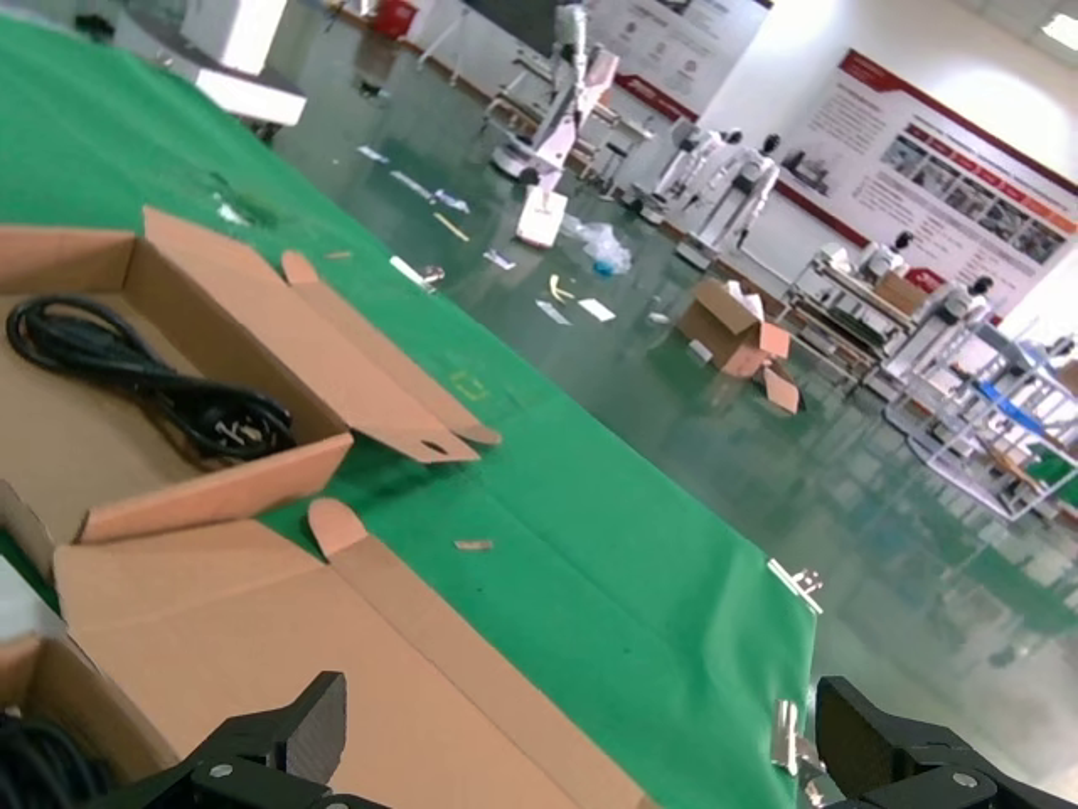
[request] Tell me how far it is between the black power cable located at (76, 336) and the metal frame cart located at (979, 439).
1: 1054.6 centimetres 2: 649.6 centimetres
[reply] 2
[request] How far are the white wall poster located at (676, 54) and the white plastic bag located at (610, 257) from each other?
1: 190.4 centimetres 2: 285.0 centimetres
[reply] 2
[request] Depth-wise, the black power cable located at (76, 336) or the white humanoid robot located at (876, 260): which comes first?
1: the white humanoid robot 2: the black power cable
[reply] 2
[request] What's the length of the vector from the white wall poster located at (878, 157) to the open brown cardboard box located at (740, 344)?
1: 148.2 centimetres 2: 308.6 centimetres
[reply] 2
